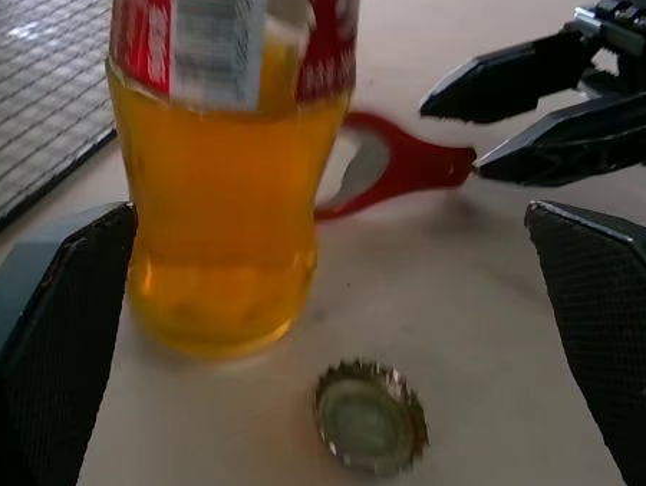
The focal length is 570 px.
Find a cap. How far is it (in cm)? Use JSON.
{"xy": [368, 416], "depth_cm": 14.4}
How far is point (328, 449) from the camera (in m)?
0.136
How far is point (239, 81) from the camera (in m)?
0.119
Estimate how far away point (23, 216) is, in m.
0.193
